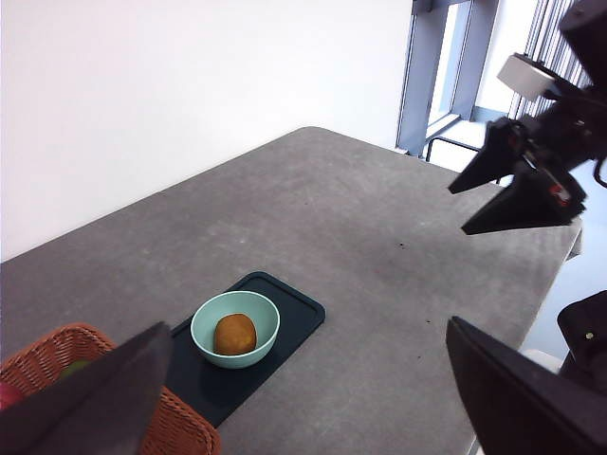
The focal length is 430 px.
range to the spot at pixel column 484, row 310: 0.701 meters.
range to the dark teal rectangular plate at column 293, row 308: 0.691 meters.
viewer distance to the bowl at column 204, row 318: 0.618 meters.
